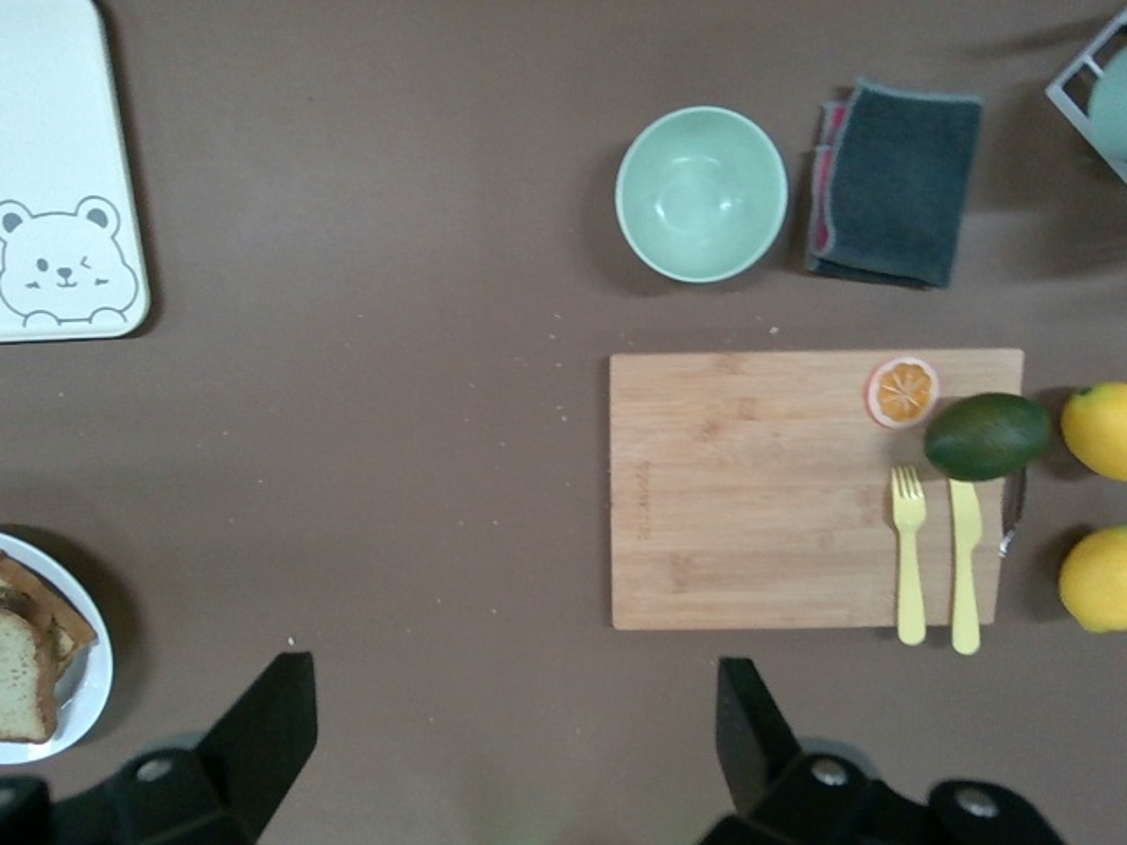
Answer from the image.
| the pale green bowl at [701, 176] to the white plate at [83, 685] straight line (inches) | 27.0 |
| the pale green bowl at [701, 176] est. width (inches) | 4.7 |
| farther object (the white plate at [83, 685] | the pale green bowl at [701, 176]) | white plate |
